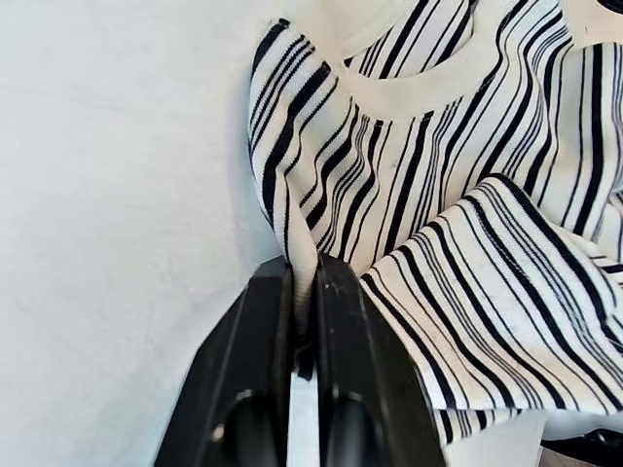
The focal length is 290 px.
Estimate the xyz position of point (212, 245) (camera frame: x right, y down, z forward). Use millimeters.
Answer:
(-31, -1, 89)

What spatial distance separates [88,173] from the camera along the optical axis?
0.256ft

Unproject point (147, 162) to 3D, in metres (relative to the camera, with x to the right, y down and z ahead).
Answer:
(-0.047, -0.025, 0.084)

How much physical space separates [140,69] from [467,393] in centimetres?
14.1

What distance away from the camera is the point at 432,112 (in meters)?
0.133

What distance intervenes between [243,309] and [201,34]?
0.087 metres

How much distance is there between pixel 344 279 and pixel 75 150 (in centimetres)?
7.8

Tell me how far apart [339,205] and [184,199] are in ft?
0.165

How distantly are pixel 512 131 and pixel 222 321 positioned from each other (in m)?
0.159

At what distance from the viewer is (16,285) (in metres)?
0.068

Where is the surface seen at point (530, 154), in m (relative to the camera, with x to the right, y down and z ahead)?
(0.103, -0.046, 0.140)

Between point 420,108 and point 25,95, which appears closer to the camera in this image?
point 25,95

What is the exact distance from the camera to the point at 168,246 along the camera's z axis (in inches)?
3.30

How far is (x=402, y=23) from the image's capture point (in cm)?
12.8

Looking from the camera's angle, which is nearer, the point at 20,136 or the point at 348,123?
the point at 20,136

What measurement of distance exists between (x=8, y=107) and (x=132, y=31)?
39mm

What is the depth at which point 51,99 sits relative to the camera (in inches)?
2.99

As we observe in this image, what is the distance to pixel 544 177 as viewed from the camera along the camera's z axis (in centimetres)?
13.5

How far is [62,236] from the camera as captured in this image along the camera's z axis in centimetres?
7.4

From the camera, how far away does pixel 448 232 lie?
115 millimetres

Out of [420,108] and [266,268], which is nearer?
[266,268]
